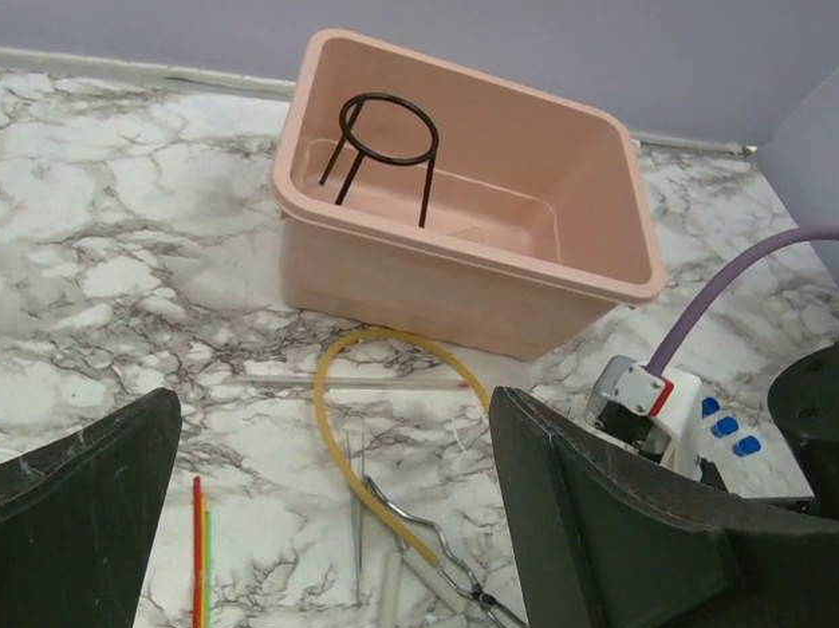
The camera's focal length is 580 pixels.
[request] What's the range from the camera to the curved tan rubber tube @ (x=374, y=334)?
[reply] The curved tan rubber tube @ (x=374, y=334) sits about 50.3 cm away.
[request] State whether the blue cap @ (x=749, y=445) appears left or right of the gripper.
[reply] Going by the photo, right.
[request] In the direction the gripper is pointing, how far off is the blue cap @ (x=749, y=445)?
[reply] Looks like 12.8 cm.
